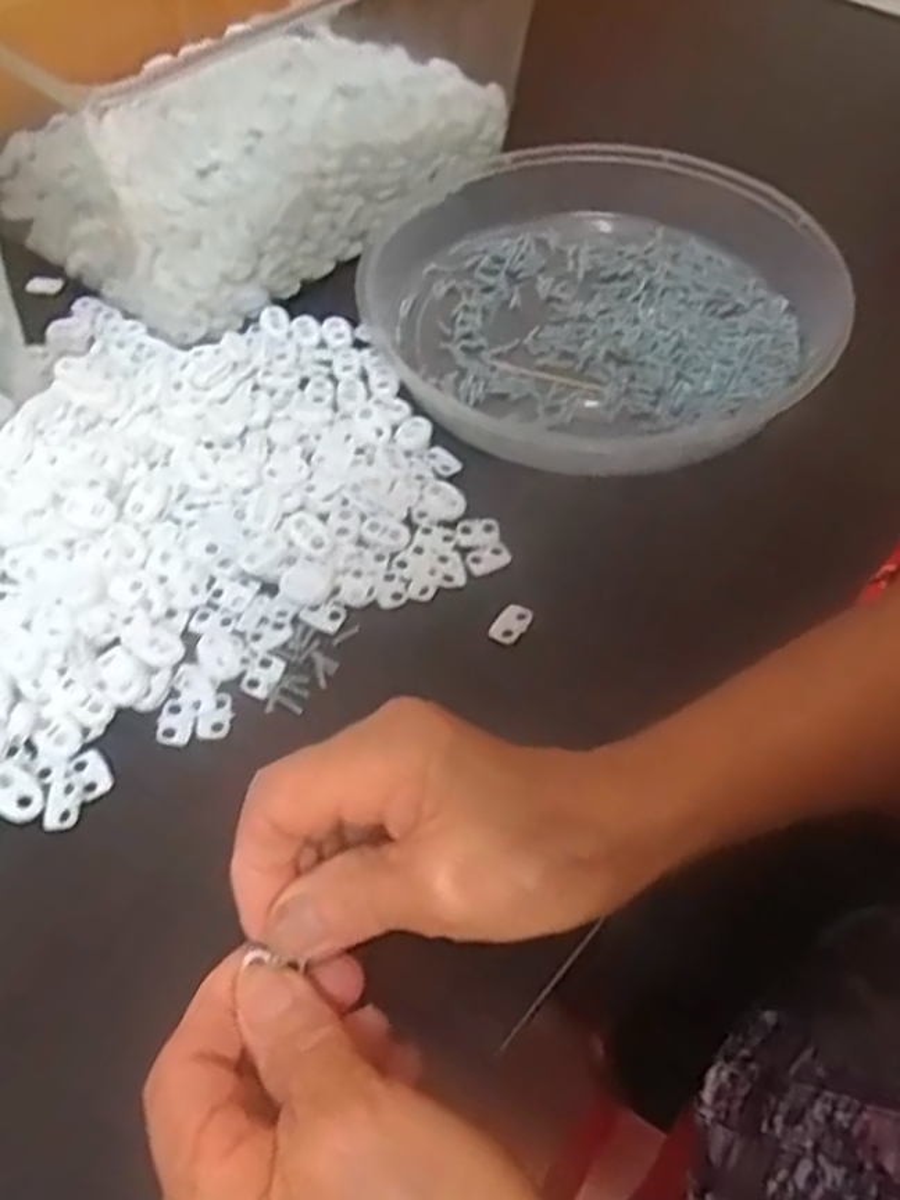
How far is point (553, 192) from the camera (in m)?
0.445
